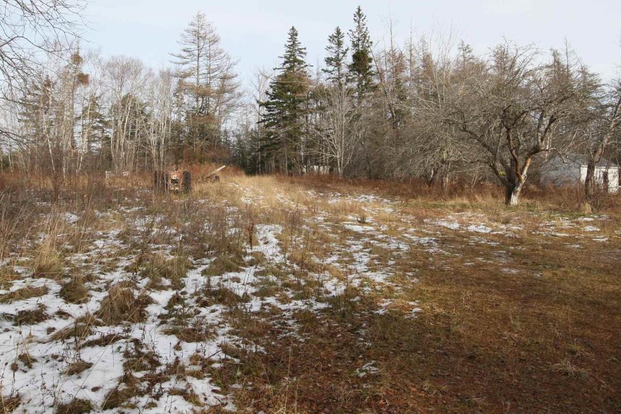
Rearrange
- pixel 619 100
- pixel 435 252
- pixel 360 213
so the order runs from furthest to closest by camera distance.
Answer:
pixel 619 100, pixel 360 213, pixel 435 252

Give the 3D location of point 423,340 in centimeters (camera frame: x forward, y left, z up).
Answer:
(450, -110, -131)

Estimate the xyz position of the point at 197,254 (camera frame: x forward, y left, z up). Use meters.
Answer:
(7.24, 1.96, -0.79)

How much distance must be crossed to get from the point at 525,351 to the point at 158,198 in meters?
10.6

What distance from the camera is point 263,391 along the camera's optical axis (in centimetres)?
338

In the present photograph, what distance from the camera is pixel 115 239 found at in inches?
294

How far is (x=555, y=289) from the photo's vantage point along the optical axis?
6.26m

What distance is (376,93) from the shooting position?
104 feet

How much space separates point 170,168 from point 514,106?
1520 cm

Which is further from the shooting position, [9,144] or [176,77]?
[176,77]

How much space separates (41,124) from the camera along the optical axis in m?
5.55

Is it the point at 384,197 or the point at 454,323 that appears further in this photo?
the point at 384,197

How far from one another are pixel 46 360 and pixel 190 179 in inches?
517

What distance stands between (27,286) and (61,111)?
12.3ft

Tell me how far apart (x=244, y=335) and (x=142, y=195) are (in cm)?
942

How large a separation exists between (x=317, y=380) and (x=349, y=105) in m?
28.5

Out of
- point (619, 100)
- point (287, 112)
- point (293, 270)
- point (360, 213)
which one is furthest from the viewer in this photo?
point (287, 112)

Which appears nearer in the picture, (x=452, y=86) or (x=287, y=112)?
(x=452, y=86)

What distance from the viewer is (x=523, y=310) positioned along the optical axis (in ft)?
17.6

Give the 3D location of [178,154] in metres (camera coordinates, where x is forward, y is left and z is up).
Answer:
(33.18, 10.69, 4.31)

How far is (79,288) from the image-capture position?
484cm

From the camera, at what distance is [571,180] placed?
27.0 metres

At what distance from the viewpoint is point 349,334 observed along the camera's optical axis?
4642mm
